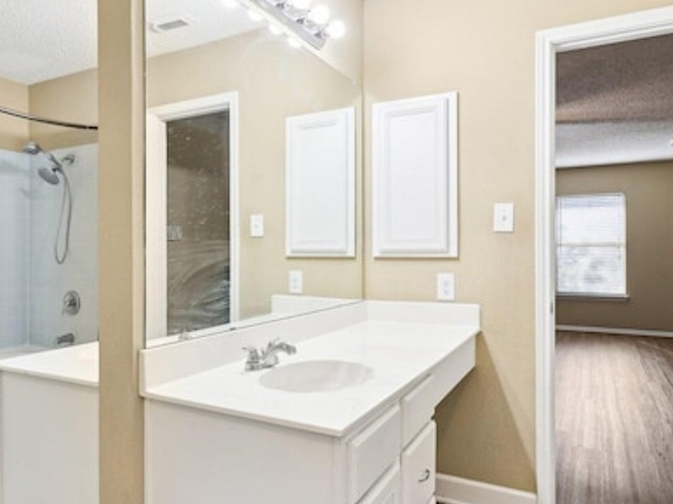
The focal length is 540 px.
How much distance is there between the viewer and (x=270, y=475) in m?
1.21

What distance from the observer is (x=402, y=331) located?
2.40 m

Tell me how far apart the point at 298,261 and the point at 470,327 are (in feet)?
2.73

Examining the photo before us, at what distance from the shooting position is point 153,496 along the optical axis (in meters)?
1.37

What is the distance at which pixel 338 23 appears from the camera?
2279 mm

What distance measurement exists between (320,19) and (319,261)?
1003mm

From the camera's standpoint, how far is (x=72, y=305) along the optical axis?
11.4 feet

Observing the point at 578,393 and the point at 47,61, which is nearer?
the point at 47,61

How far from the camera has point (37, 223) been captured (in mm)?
3622

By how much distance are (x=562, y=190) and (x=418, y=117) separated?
612cm

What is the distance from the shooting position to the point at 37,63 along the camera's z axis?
10.7ft

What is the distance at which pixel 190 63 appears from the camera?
1.67 m

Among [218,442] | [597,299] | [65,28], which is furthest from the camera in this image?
[597,299]

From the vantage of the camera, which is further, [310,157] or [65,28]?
[65,28]

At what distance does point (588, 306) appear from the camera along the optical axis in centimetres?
797

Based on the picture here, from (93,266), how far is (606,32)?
3047 millimetres

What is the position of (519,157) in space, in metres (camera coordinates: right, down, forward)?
(0.77, -0.41, 2.41)

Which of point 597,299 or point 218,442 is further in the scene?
point 597,299

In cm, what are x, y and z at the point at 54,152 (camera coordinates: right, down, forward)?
(-197, -70, 356)

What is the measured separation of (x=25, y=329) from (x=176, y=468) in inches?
114

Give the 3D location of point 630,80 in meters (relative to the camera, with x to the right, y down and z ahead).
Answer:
(2.11, -1.25, 4.19)

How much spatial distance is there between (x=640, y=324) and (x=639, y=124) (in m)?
3.24

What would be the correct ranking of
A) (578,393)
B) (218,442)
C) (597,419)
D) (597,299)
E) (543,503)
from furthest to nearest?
(597,299) → (578,393) → (597,419) → (543,503) → (218,442)
